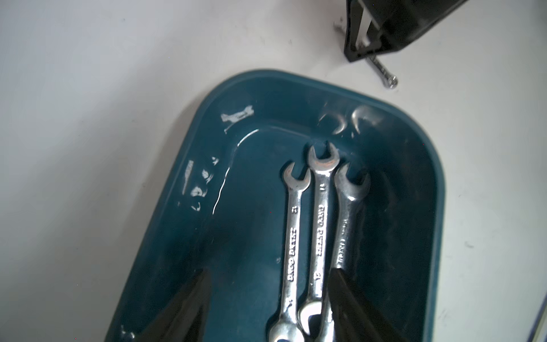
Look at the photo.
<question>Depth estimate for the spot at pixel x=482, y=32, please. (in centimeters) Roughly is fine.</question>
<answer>Around 23 cm.</answer>
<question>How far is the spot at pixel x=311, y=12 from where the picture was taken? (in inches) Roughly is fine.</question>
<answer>Around 9 in.</answer>
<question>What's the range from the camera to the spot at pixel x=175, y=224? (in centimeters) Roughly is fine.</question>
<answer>Around 13 cm.</answer>
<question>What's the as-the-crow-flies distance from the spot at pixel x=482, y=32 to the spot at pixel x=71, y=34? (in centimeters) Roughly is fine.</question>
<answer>Around 47 cm.</answer>
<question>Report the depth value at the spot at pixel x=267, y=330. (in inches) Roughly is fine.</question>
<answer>Around 6 in.</answer>
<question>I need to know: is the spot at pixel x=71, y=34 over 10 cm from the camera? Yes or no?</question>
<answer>Yes.</answer>
